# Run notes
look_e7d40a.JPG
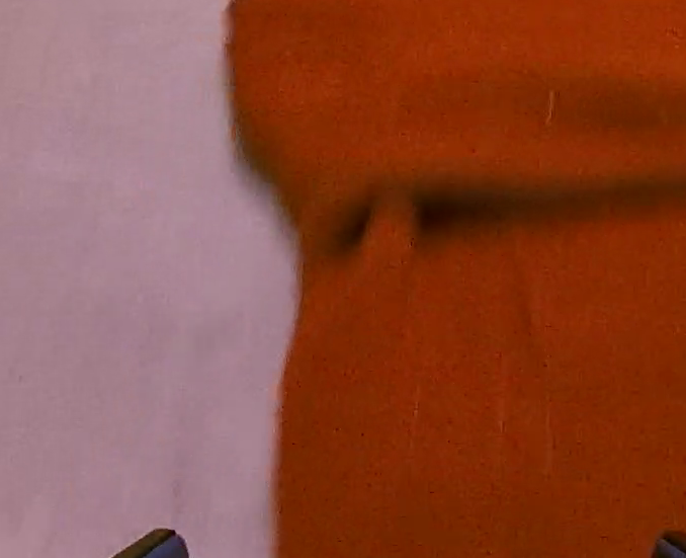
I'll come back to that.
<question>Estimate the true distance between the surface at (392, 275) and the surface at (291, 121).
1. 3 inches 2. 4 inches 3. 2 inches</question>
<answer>2.</answer>
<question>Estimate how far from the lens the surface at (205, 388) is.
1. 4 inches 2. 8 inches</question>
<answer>2.</answer>
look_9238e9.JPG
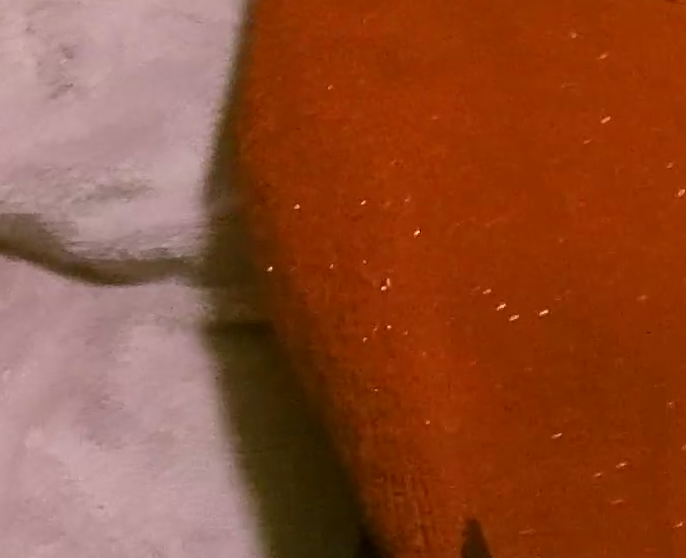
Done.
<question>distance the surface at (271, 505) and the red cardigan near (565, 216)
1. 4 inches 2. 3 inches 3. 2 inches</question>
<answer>1.</answer>
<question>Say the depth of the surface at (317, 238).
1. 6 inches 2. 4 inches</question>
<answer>1.</answer>
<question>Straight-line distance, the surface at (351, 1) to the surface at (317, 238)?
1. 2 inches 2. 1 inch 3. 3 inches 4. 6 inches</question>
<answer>3.</answer>
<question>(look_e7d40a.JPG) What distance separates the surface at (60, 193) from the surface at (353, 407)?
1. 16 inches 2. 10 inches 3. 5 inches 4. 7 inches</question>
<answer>4.</answer>
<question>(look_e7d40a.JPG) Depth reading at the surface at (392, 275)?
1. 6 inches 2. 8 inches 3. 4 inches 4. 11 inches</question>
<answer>2.</answer>
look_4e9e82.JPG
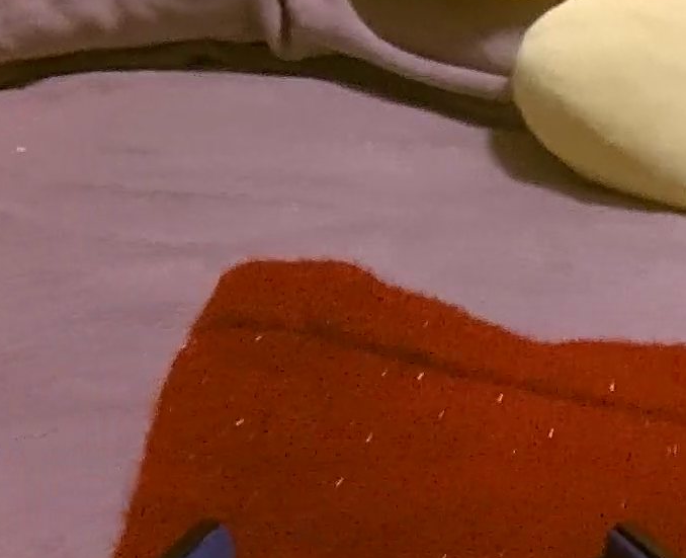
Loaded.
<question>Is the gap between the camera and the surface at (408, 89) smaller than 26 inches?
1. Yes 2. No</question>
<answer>1.</answer>
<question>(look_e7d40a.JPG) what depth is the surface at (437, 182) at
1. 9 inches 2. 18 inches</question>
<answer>1.</answer>
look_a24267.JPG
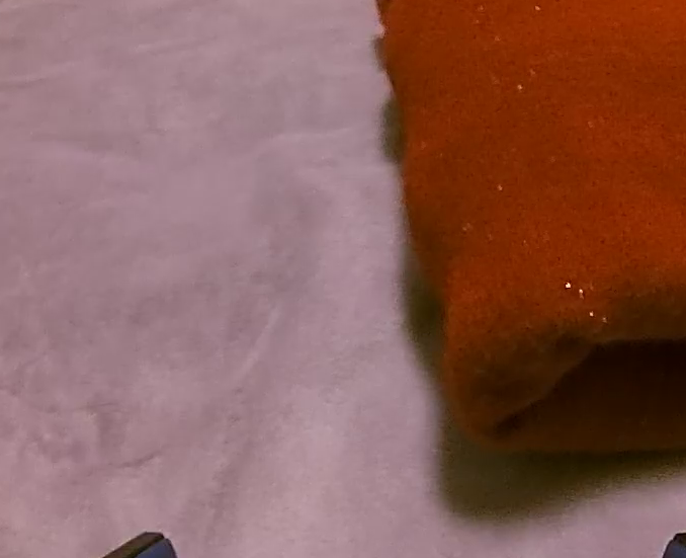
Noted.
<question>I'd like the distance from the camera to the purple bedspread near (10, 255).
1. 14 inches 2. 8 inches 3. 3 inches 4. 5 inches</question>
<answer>1.</answer>
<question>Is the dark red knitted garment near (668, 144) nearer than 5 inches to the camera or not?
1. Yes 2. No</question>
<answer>2.</answer>
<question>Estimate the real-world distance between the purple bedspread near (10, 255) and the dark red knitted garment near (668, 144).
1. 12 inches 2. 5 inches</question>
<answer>1.</answer>
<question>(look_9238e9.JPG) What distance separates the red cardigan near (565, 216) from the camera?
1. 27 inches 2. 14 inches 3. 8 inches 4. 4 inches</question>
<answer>3.</answer>
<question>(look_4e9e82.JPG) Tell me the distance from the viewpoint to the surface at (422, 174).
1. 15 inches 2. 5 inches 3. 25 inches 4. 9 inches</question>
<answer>1.</answer>
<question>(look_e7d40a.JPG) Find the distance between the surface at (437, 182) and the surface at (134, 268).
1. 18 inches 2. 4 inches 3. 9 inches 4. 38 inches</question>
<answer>2.</answer>
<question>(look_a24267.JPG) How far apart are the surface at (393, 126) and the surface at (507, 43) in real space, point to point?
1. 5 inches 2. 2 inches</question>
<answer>1.</answer>
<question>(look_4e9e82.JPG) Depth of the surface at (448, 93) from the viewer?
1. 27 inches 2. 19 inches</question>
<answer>2.</answer>
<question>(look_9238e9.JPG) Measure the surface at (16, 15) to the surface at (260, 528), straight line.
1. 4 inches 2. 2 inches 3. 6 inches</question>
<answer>3.</answer>
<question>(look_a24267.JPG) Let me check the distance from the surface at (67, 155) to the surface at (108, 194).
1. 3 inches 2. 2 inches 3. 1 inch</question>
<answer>2.</answer>
